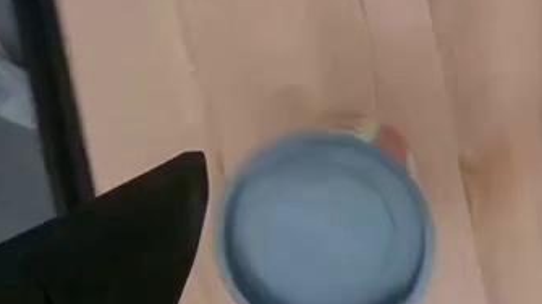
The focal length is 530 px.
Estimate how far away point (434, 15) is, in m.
0.205
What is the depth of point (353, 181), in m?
0.151
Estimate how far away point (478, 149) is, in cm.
20.5
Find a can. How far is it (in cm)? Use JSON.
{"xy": [324, 236], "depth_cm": 15.1}
